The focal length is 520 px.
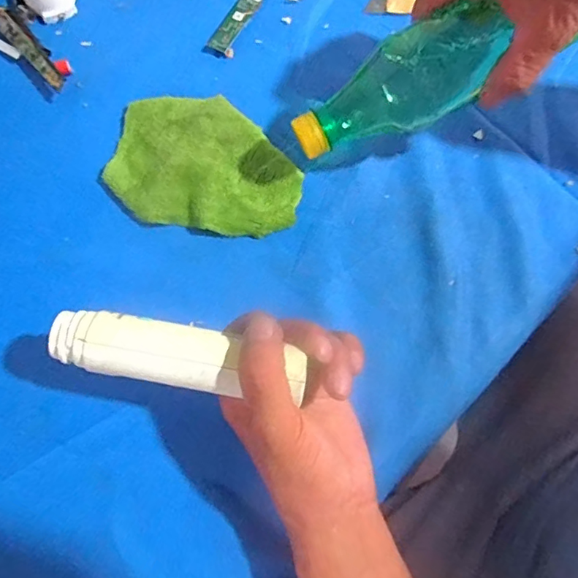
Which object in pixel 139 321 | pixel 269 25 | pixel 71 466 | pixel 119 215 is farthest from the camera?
pixel 269 25

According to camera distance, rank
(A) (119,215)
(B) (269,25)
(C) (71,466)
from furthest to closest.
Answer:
(B) (269,25) → (A) (119,215) → (C) (71,466)

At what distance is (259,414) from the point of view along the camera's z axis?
261 millimetres

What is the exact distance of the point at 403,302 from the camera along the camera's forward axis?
0.362 meters

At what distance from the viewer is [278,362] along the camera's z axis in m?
0.264

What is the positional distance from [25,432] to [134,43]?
1.043 feet

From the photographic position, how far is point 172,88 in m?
0.404

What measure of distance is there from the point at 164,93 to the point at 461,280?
0.880 feet

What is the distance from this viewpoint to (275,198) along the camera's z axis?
373 millimetres

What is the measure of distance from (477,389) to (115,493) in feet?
0.775

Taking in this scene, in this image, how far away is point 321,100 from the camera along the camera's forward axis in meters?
0.406

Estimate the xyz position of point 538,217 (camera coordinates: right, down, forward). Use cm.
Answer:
(17.5, -5.2, 38.6)

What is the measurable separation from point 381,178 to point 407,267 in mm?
70

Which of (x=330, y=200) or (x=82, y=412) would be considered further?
(x=330, y=200)

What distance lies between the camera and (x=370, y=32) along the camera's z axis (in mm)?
429

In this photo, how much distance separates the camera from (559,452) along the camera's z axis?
1.313 feet

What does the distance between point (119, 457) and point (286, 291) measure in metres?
0.151

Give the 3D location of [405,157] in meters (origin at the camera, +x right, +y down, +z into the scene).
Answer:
(0.085, -0.099, 0.391)

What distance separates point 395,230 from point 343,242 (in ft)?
0.126

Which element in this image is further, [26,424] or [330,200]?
[330,200]

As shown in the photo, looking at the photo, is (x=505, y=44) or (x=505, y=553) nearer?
(x=505, y=44)

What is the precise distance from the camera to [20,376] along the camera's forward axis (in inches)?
12.94

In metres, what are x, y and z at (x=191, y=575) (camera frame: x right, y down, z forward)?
(-0.057, 0.164, 0.305)
